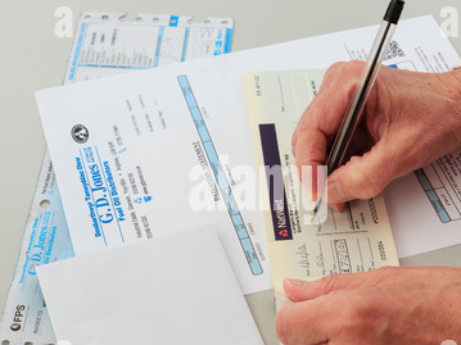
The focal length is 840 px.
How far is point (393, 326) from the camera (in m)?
0.49
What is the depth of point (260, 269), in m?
0.54
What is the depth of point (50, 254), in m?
0.54
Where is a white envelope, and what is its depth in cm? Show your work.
Position in the image: (156, 316)
Endpoints: (45, 295), (258, 334)
Span in pixels = √((258 − 45)² + (334 − 295)²) = 217 px
True span ≈ 13.1 cm
Distance from the camera = focal length × true span / span in pixels = 840 × 13.1 / 217 = 50.7 cm
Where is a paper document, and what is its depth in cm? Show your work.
Position in the image: (198, 132)
Endpoints: (63, 198), (441, 36)
Span in pixels = √((441 − 63)² + (198 − 36)²) = 411 px
True span ≈ 28.4 cm
Distance from the camera = focal length × true span / span in pixels = 840 × 28.4 / 411 = 58.0 cm
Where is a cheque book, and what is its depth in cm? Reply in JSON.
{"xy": [294, 204], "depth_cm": 55.6}
